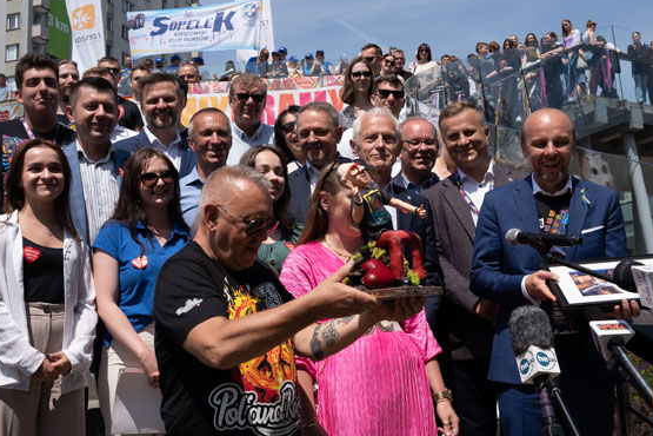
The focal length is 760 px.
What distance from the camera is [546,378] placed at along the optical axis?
2.45m

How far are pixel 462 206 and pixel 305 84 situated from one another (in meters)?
11.4

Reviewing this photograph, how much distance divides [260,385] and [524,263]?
4.61 feet

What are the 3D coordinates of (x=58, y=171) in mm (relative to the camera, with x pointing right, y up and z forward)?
(-1292, 225, 3687)

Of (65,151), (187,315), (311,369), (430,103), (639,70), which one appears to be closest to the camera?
(187,315)

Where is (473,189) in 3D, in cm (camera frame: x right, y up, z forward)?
(83, 16, 428)

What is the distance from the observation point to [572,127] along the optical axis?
3411 mm

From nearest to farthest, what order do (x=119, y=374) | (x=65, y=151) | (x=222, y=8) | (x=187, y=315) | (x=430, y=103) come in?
(x=187, y=315), (x=119, y=374), (x=65, y=151), (x=430, y=103), (x=222, y=8)

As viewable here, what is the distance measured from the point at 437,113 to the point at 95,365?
6735 millimetres

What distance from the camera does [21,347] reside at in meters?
3.25

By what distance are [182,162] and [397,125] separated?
1.64m

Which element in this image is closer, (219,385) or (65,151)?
(219,385)

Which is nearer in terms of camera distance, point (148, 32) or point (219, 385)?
point (219, 385)

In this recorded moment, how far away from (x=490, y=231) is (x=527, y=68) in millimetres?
7157

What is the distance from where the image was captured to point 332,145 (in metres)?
4.62

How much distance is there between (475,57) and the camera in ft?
35.9

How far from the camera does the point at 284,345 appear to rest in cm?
258

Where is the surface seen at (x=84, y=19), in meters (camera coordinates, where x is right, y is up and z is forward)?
(-6.47, 5.30, 20.32)

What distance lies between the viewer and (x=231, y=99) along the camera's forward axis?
19.0ft

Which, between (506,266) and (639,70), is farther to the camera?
(639,70)

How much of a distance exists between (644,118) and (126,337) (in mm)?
11820

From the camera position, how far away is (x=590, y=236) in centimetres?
326

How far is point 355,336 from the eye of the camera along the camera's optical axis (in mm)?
2456
